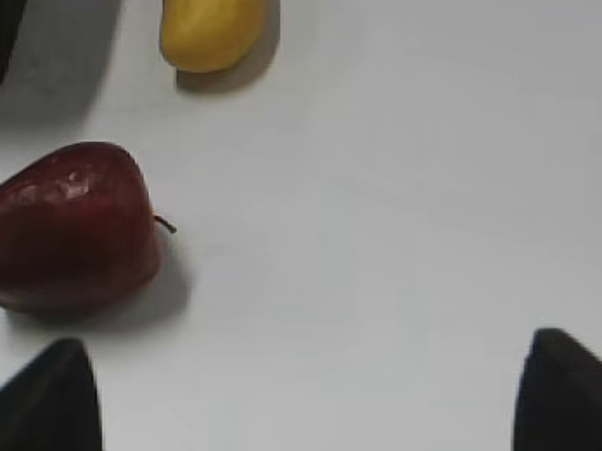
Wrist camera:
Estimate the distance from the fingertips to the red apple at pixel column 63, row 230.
Roughly 0.242 meters
